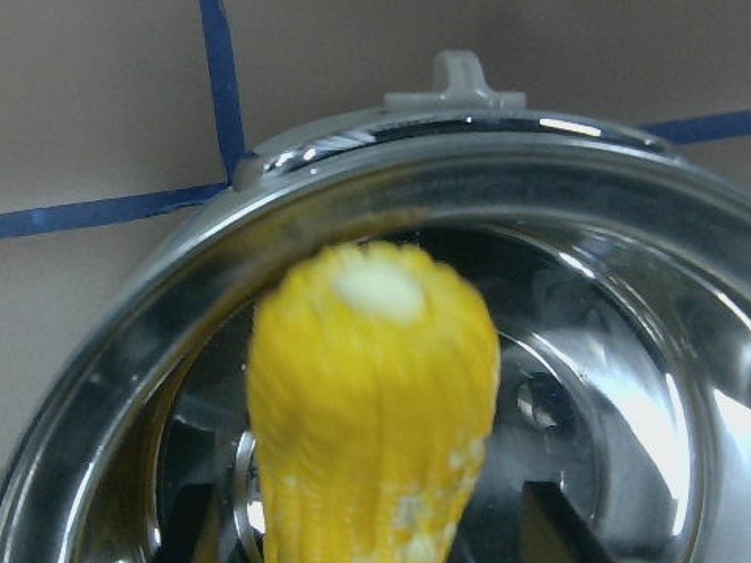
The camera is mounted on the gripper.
> Point the gripper at the corn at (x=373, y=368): going by the camera picture, up or down?
Up.
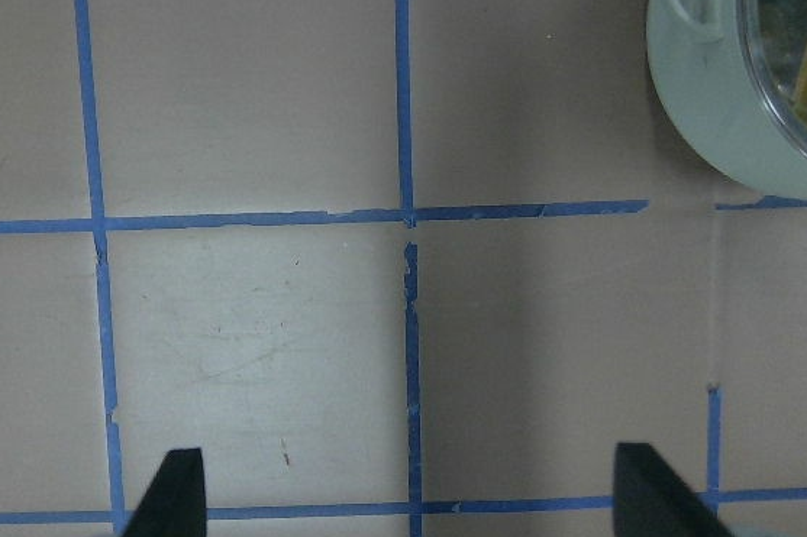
> Point the gripper at the pot handle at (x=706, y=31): going by the camera picture, up or down?
Up.
